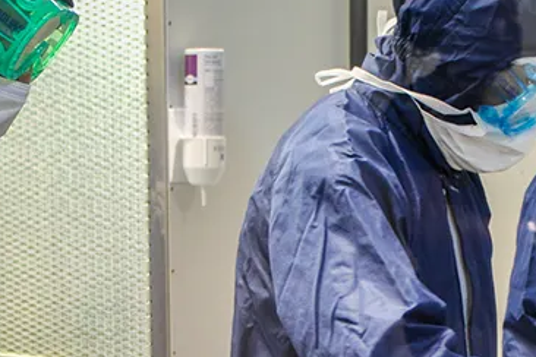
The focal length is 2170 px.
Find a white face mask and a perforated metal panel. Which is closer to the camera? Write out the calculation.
White face mask: at (447, 136), depth ≈ 251.9 cm
Perforated metal panel: at (60, 204), depth ≈ 329.2 cm
Compare the depths: 251.9 < 329.2
Closer: white face mask
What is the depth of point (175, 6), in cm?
300.1
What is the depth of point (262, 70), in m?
3.197
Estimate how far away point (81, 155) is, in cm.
323.2
